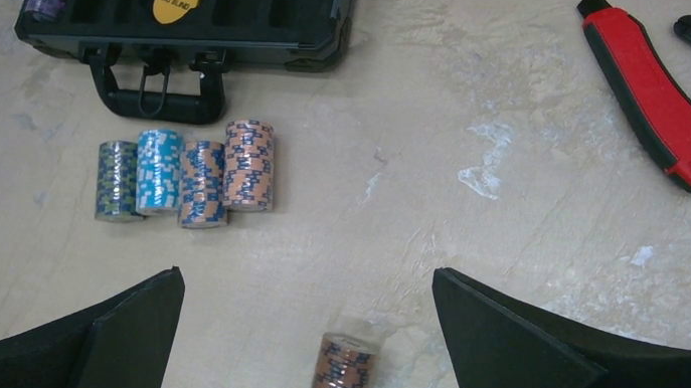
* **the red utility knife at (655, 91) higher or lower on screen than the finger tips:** Higher.
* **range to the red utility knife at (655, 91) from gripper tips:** 11.3 inches.
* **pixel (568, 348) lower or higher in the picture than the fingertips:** Lower.
